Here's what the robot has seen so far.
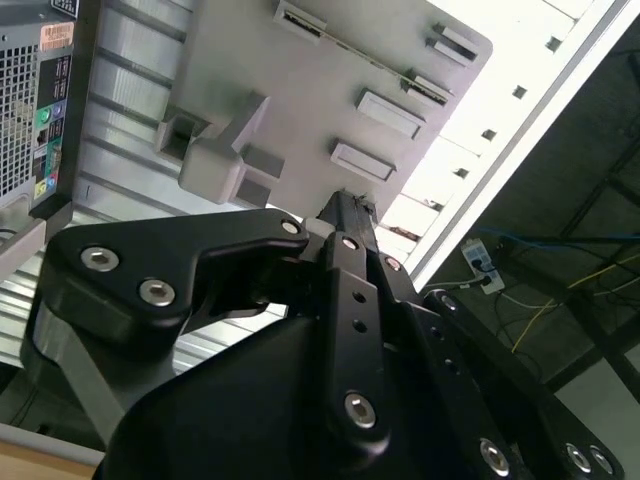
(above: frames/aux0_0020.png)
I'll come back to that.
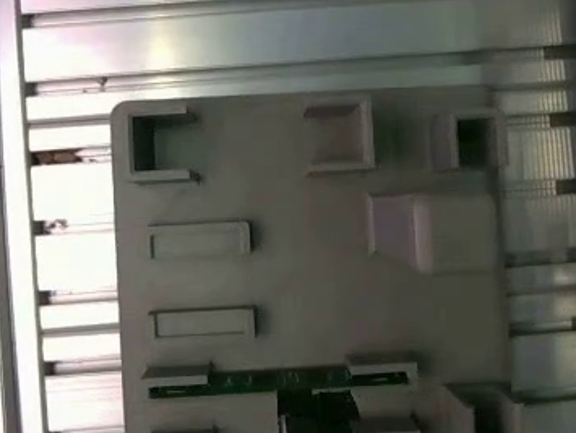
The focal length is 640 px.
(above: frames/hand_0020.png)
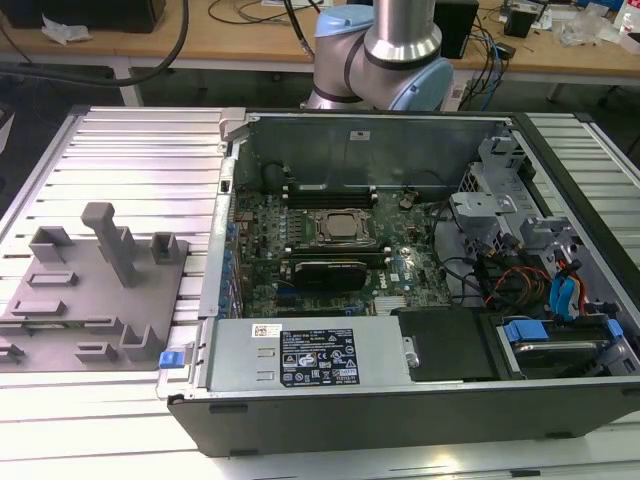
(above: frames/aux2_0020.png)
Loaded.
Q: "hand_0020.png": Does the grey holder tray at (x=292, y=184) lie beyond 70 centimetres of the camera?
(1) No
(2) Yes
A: 1
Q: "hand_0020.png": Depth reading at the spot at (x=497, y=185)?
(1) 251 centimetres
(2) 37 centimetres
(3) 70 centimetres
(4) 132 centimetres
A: 2
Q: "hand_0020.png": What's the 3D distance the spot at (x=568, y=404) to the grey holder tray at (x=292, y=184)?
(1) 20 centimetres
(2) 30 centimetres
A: 1
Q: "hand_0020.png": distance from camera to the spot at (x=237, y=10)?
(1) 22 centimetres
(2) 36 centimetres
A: 2
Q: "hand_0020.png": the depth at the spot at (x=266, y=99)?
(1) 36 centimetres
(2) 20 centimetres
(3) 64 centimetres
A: 1
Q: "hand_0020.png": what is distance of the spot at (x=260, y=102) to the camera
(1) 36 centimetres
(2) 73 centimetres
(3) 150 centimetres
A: 1
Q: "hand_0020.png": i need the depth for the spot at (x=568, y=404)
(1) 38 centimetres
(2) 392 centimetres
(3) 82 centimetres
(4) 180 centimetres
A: 1
